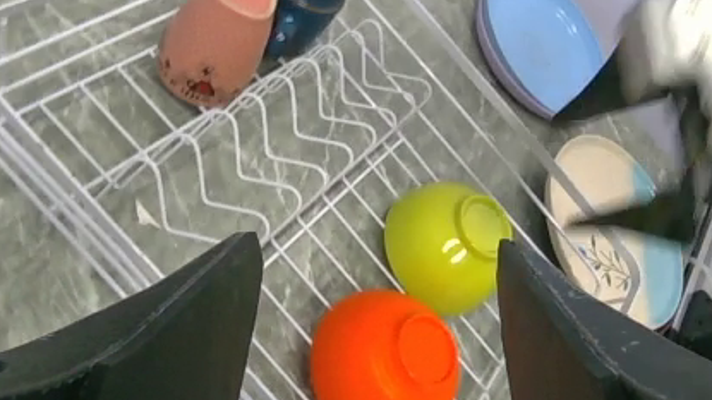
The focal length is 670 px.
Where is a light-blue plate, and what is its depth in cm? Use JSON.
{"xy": [546, 40], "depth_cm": 81.1}
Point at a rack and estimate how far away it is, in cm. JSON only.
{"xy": [141, 177], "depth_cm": 46.2}
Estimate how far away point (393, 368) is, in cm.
41.9
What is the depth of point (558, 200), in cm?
65.4
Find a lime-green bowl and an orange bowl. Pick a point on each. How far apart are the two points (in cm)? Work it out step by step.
Lime-green bowl: pixel (446, 229), depth ≈ 50.3 cm
Orange bowl: pixel (385, 357), depth ≈ 42.1 cm
Offset in the image plane ≈ 8.6 cm
Depth offset = 50.3 - 42.1 = 8.2 cm
Straight-line distance = √(offset in the image plane² + depth offset²) = √(8.6² + 8.2²) = 11.9 cm
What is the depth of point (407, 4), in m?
0.71
